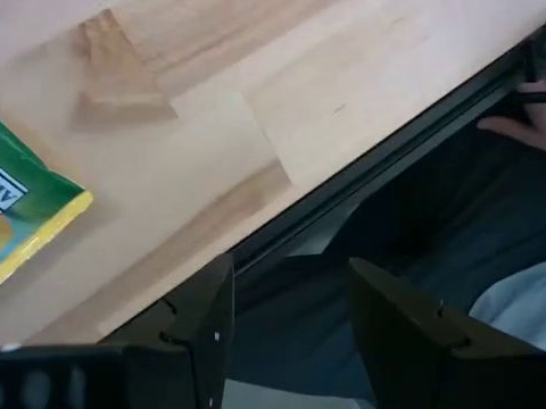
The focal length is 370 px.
Input: the depth at point (362, 41) (cm)?
Output: 15.5 centimetres
Input: the depth at point (79, 58) (cm)?
Output: 11.5 centimetres
Input: the depth at point (451, 99) (cm)?
Output: 18.4 centimetres
